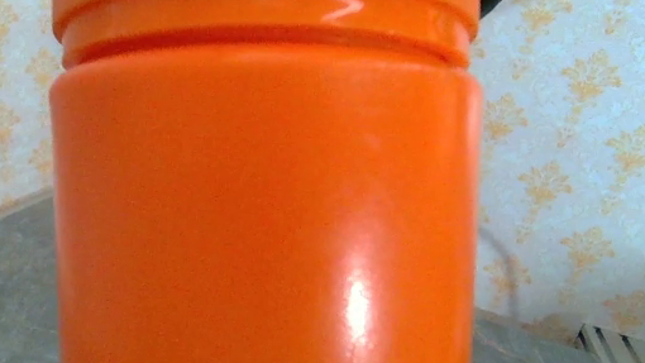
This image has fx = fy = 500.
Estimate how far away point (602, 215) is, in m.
0.565
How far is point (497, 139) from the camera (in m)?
0.575
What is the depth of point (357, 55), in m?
0.047
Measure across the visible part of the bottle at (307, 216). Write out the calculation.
Physical size ≈ 4.9 cm
Opposite edges: (57, 216), (476, 216)
Size in the image = 476 − 57 = 419 px
